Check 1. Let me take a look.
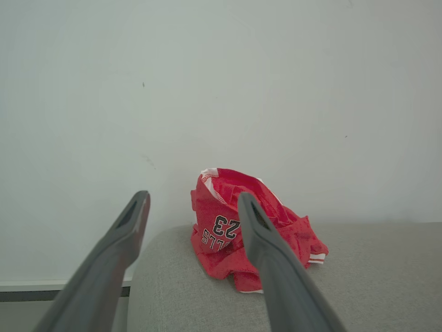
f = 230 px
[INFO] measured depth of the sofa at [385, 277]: 36.3 cm
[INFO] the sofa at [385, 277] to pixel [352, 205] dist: 46.3 cm
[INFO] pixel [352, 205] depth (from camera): 78.9 cm
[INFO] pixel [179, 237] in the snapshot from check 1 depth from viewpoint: 41.1 cm
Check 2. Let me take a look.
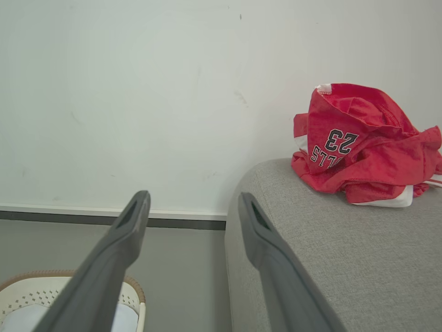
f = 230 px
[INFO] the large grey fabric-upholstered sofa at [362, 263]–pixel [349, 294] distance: 4.3 cm
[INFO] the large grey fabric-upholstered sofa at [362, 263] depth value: 24.4 cm
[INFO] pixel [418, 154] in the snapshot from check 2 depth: 29.3 cm
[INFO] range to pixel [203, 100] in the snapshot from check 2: 56.4 cm
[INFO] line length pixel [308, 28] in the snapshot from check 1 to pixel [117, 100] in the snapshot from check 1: 44.7 cm
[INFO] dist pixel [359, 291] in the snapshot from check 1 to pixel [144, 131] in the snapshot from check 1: 48.6 cm
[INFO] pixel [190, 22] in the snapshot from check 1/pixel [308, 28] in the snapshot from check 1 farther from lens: Pixel [308, 28] in the snapshot from check 1
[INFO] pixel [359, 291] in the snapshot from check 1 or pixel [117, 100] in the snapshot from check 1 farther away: Pixel [117, 100] in the snapshot from check 1
